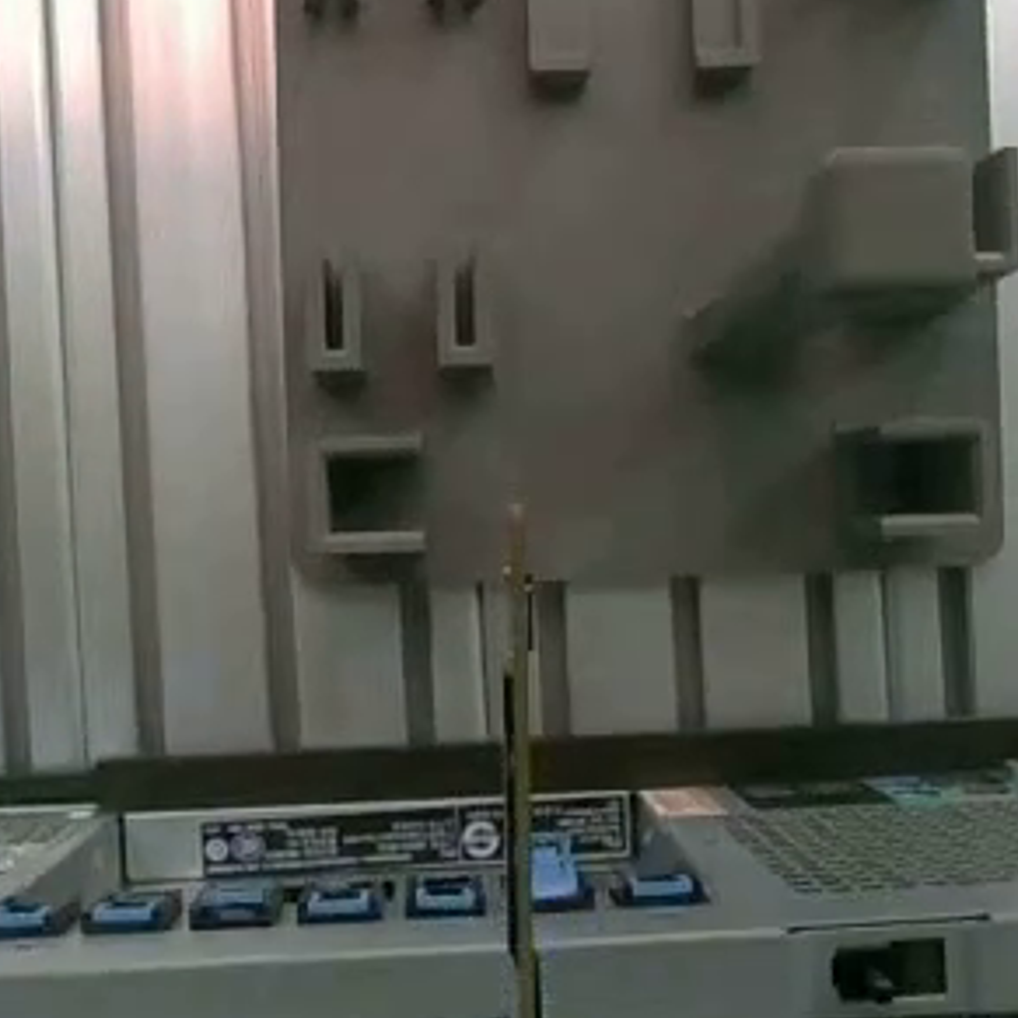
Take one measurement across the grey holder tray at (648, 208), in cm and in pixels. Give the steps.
Actual size: about 20.2 cm
Edge pixels: (280, 210), (1014, 185)
Size in pixels = sqrt((1014 - 280)^2 + (210 - 185)^2) = 734 px
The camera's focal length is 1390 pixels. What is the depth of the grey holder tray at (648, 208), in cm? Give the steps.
Distance from the camera = focal length * actual size / size in pixels = 1390 * 20.2 / 734 = 38.3 cm
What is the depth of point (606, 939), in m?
0.24
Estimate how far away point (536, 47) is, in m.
0.39
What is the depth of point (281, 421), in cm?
40.6
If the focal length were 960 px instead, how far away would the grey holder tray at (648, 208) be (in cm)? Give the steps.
Distance from the camera = focal length * actual size / size in pixels = 960 * 20.2 / 734 = 26.4 cm
